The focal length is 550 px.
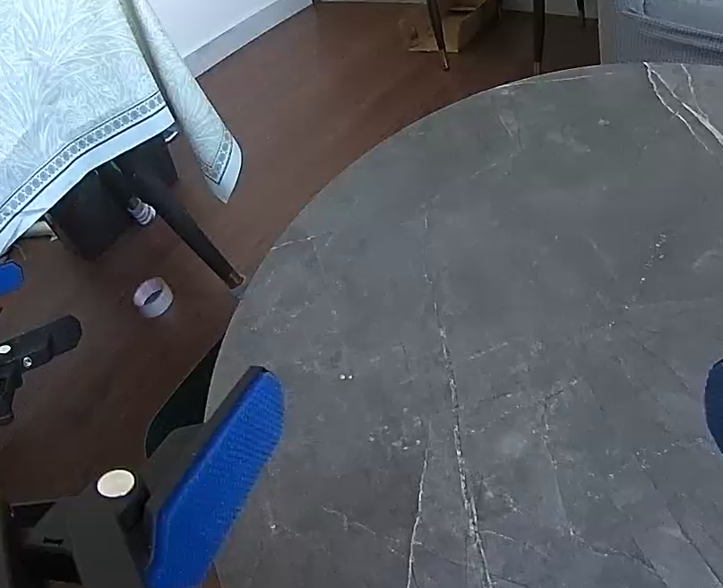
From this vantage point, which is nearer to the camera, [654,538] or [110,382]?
[654,538]

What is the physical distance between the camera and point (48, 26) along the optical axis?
53.2 centimetres

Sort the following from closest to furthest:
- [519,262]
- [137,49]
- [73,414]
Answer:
[519,262]
[137,49]
[73,414]

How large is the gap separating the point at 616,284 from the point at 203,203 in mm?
1251

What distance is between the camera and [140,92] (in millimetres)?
634

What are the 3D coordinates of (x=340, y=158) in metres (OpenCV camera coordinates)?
(-0.055, -0.326, 1.316)

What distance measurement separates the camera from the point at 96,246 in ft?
4.33

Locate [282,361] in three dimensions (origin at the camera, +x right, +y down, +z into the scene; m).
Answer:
(-0.039, 0.033, 0.266)

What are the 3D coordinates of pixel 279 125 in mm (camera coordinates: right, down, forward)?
(-247, -472, 1523)

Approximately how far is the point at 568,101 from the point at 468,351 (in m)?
0.21

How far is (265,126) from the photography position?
5.035 feet

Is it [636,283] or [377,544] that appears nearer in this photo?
[377,544]

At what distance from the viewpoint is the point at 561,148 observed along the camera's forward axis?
1.028 feet

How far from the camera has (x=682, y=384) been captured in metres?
0.19

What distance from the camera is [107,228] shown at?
1324mm

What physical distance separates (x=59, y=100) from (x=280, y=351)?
1.760ft

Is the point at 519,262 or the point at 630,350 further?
the point at 519,262

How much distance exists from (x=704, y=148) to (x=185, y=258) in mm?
1128

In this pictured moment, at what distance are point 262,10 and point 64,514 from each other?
2399 mm

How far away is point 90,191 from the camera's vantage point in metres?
1.25

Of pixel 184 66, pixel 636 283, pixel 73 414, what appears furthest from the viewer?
pixel 73 414

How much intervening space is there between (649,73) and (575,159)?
0.413 ft

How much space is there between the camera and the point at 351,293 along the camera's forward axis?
0.28 m
